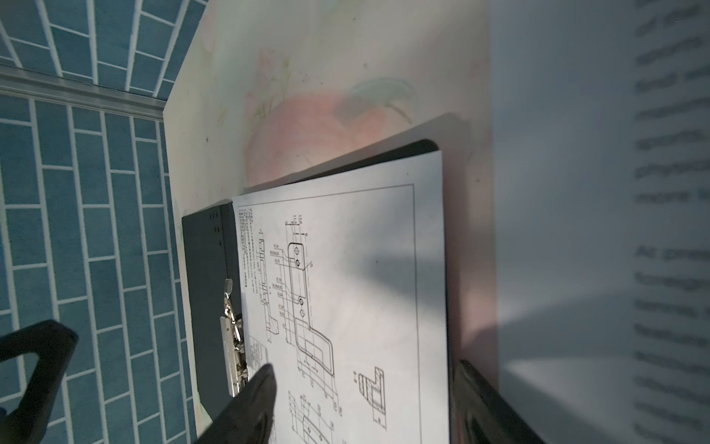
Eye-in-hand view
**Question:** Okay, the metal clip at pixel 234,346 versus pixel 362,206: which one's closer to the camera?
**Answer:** pixel 362,206

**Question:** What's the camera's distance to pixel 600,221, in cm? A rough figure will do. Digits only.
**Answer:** 7

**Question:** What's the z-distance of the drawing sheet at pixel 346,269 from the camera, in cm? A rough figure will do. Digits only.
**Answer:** 13

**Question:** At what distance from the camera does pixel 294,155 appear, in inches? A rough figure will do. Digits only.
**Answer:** 7

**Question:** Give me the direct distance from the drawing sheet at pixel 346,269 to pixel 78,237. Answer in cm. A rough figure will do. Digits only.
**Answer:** 59

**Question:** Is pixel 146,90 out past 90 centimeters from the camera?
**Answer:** no

